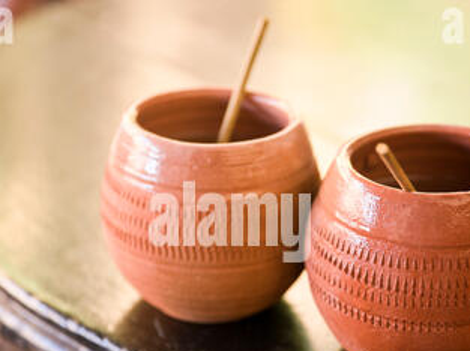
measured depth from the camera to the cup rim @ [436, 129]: 0.55 metres
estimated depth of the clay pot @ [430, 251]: 0.50 metres
